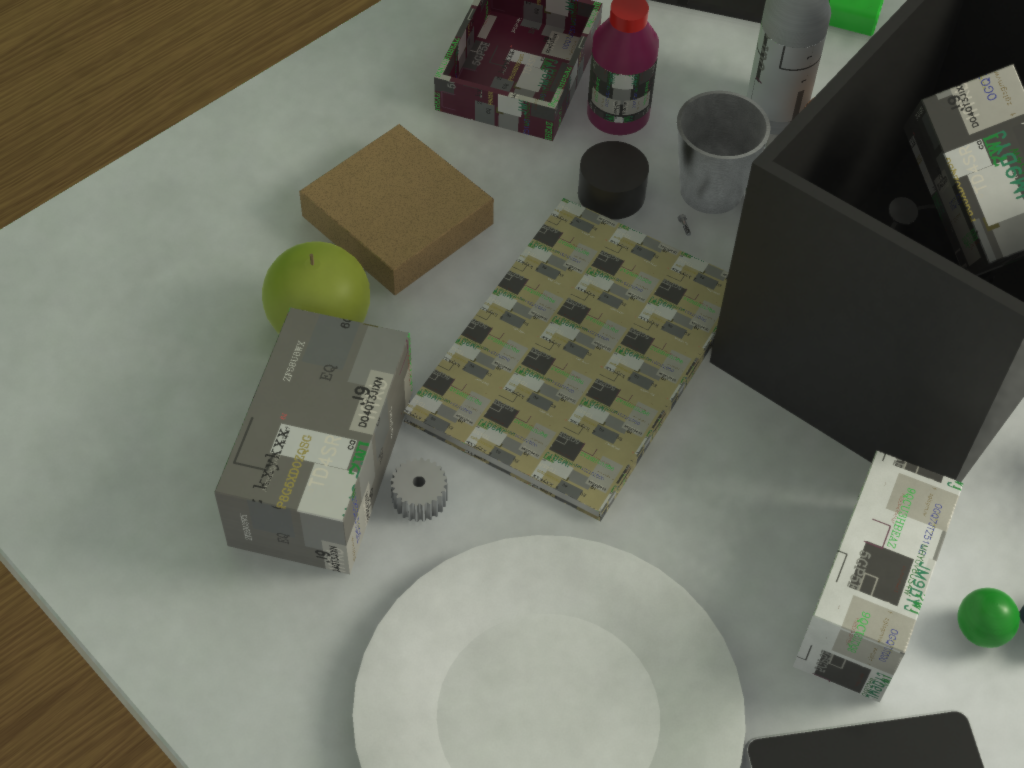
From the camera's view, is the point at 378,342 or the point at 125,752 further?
the point at 125,752

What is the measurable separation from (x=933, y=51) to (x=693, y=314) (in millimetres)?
269

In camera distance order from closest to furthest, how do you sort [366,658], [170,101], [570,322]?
[366,658] → [570,322] → [170,101]

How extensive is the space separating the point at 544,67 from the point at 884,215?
31.5 cm

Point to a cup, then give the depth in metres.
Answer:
(719, 135), 1.297 metres

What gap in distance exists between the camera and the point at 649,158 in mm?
1329

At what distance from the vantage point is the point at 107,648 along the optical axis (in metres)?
1.069

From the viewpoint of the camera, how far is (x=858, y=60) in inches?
42.80

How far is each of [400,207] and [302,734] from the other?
42.2 cm

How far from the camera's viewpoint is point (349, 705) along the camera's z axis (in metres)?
1.050

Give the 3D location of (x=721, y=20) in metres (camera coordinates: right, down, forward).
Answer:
(0.185, -0.320, 1.424)

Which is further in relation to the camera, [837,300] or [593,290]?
[593,290]

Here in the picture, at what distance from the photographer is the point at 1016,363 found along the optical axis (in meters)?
1.025

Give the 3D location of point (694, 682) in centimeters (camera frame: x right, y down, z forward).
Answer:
(11.9, 19.4, 105.3)

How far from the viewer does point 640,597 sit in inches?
42.76

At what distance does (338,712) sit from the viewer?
1047 mm

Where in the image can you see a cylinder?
(613, 179)

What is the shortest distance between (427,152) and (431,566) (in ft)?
1.166

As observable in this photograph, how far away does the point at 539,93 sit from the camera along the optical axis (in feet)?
4.475
